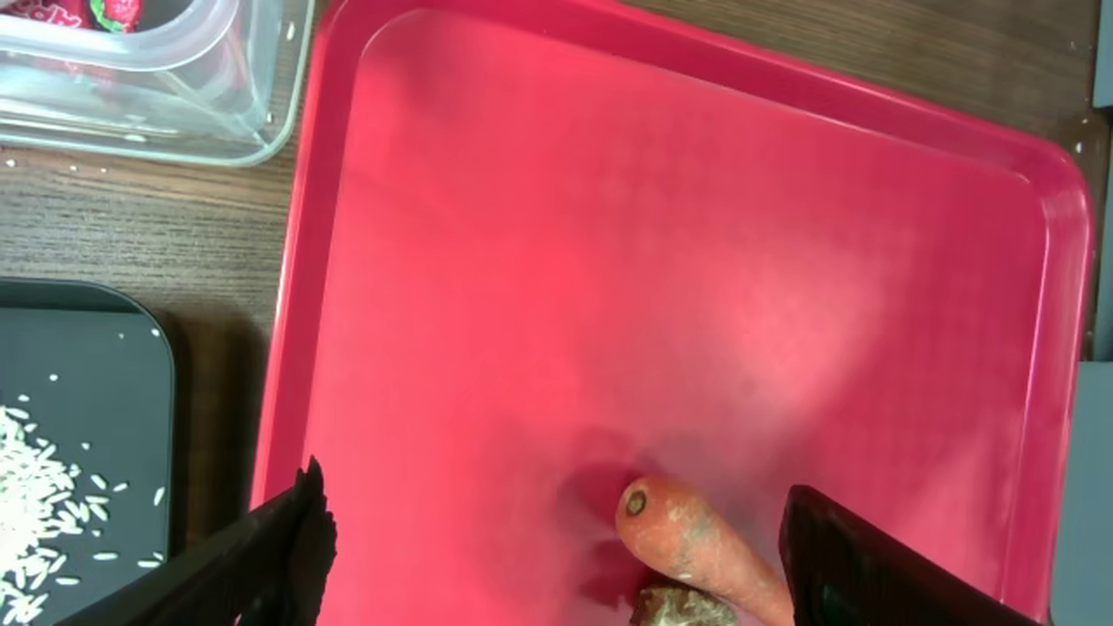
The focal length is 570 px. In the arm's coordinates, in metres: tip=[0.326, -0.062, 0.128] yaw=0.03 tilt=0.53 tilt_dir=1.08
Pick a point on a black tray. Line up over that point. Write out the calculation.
Black tray: at (82, 336)
Where the gripper would land: (458, 395)
Gap right in the picture: about -0.129 m
Gap up in the picture: about 0.024 m
Picture right, in the arm's axes = (cos(yaw), sin(yaw)) = (cos(0.03), sin(0.03)) = (1.000, 0.030)
Picture up, in the arm's axes = (-sin(yaw), cos(yaw)) = (-0.030, 1.000)
Move = gap right * picture right + gap up * picture up = -0.129 * (1.000, 0.030) + 0.024 * (-0.030, 1.000) = (-0.130, 0.020) m
Target = tip + move = (0.326, -0.062) + (-0.130, 0.020) = (0.196, -0.042) m
Length of the move = sqrt((-0.130)^2 + 0.020^2) = 0.132 m
Lined up before moving (within 0.02 m)? 0.132 >= 0.02, so no
